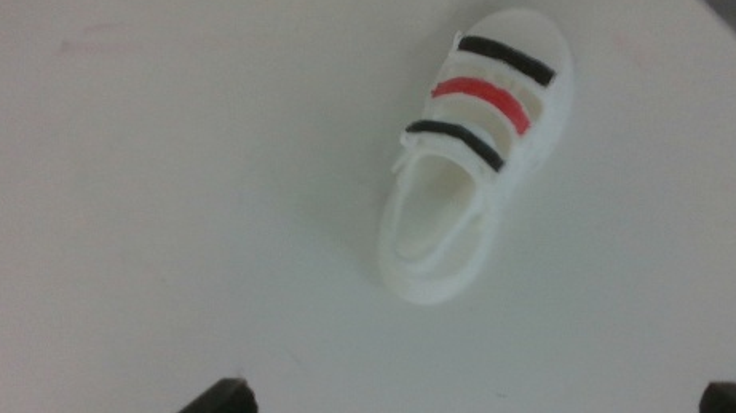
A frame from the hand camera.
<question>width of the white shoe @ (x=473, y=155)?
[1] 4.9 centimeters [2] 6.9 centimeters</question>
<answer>[1]</answer>
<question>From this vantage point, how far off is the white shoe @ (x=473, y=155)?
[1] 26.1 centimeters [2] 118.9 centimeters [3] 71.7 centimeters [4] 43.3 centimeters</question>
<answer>[1]</answer>
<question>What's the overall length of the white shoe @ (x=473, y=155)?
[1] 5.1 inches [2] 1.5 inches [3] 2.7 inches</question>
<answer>[1]</answer>
